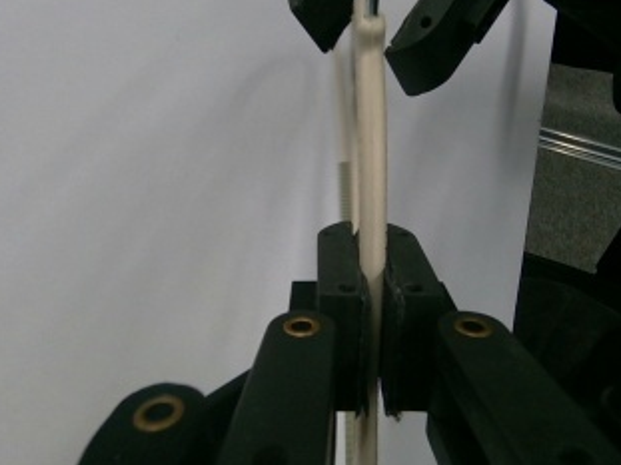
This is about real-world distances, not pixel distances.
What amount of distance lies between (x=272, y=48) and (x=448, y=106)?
0.141 m

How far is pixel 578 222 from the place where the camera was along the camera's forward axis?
3.366 ft

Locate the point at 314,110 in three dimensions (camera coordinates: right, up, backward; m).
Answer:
(0.003, 0.083, -0.294)

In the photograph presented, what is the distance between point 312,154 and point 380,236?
190 millimetres

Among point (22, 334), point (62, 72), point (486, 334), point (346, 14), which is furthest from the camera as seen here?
point (62, 72)

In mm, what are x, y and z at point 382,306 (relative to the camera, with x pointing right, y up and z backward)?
(15, -15, -88)

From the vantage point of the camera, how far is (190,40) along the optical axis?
1.106ft

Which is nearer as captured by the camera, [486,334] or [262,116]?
[486,334]

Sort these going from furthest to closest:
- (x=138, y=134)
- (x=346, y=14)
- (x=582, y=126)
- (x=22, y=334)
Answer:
(x=582, y=126) > (x=138, y=134) > (x=22, y=334) > (x=346, y=14)

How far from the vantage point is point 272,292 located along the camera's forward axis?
0.713 feet

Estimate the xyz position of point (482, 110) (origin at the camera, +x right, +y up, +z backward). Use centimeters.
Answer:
(11.9, 8.4, -29.7)

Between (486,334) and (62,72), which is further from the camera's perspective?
(62,72)

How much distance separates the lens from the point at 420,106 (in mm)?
297

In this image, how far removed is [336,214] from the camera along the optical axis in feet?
0.806

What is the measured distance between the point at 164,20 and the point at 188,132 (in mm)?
135

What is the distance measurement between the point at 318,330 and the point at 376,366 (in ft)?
0.080

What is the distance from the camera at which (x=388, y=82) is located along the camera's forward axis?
12.23 inches

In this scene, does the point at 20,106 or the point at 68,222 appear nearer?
the point at 68,222

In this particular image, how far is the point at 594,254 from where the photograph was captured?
980 millimetres

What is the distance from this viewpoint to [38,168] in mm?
260

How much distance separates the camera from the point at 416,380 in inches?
3.18

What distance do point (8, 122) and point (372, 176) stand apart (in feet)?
0.953

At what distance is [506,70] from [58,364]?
0.342 m
